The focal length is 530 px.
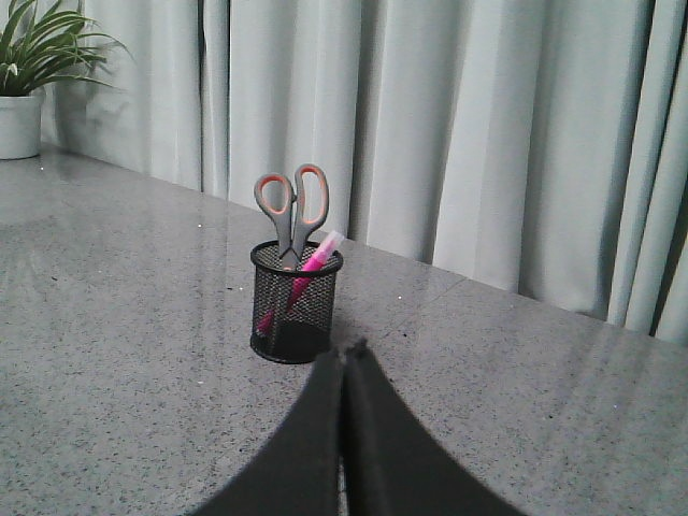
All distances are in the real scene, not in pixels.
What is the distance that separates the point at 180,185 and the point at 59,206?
9.53 inches

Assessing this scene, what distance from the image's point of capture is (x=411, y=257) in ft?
2.64

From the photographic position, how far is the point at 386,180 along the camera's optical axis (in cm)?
78.5

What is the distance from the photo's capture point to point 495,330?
0.63 metres

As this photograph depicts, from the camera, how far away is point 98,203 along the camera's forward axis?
0.87m

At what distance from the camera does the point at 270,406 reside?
45.0cm

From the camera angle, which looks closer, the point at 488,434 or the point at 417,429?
the point at 417,429

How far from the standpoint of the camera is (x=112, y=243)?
0.73 metres

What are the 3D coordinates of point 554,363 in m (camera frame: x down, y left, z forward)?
(0.128, -0.230, 0.575)

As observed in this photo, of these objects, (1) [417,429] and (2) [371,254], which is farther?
(2) [371,254]

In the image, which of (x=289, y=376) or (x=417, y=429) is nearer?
(x=417, y=429)

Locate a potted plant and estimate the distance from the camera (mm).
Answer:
(27, 75), 1181 mm

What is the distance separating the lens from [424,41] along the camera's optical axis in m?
0.70

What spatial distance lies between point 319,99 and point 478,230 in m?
0.30

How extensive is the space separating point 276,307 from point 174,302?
163 millimetres

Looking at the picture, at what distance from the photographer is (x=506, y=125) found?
669 millimetres

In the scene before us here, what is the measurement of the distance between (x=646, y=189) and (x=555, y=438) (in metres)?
0.33

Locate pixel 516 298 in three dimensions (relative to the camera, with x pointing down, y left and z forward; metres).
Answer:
(0.072, -0.239, 0.724)
